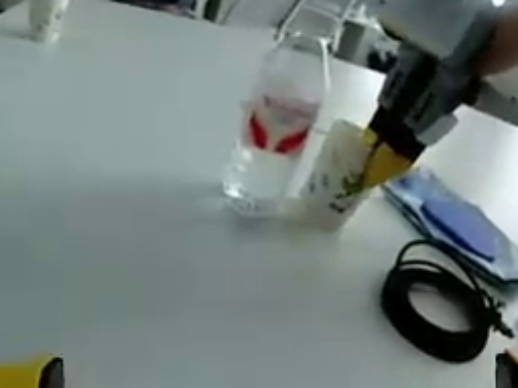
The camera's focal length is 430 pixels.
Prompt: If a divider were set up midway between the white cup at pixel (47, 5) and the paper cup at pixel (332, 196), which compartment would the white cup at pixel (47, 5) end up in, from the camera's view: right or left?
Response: left

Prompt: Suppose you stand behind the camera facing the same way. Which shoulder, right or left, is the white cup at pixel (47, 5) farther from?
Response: right

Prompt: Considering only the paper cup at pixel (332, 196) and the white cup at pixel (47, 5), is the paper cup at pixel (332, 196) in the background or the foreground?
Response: the foreground

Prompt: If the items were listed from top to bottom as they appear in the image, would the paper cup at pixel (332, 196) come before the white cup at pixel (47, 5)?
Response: no

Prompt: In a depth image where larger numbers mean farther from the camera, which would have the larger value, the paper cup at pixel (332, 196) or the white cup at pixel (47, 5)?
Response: the white cup

